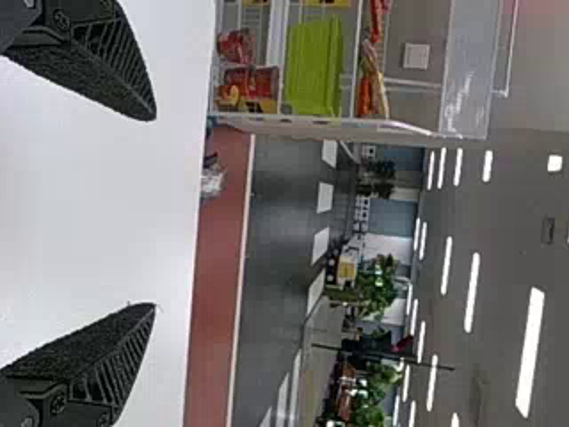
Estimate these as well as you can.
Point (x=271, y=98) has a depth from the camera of 1.562 m.
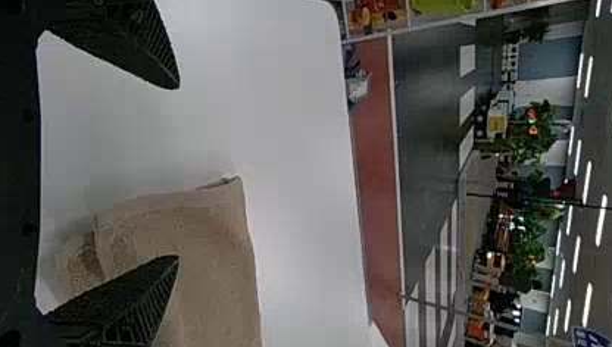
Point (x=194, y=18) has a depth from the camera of 0.304 m.
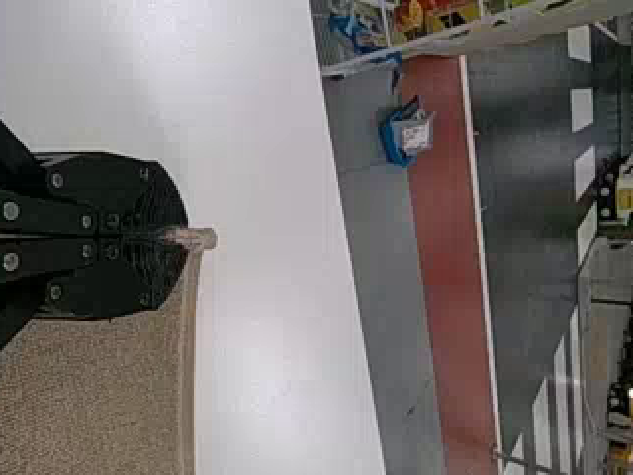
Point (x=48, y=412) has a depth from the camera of 0.214 m.
